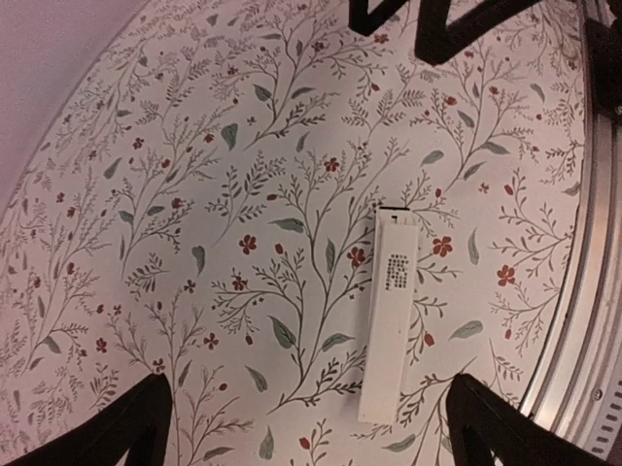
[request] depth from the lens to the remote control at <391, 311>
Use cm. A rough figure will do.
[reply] 23 cm
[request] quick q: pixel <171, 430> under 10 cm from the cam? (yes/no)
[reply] no
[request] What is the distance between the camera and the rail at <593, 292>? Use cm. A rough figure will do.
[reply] 22 cm
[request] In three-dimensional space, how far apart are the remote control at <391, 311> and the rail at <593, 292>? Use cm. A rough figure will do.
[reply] 20 cm
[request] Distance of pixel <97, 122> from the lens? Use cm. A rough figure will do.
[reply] 39 cm
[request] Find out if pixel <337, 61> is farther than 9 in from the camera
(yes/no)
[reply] yes
